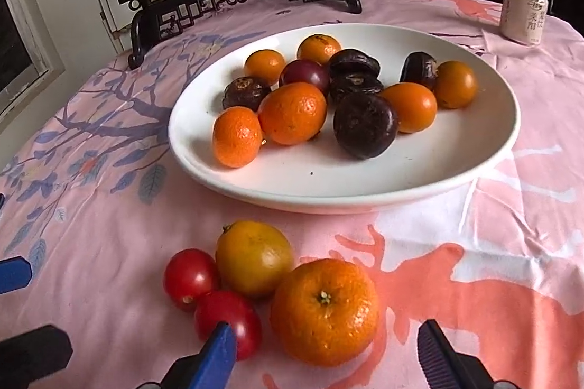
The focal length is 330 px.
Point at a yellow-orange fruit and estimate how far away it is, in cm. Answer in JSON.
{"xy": [255, 257], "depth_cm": 13.9}
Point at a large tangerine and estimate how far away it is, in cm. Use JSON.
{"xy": [326, 305], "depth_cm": 12.0}
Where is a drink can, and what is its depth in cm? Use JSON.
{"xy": [524, 11], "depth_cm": 28.8}
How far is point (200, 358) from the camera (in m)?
0.091
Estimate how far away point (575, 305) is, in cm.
12.8
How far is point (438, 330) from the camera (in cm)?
10.4
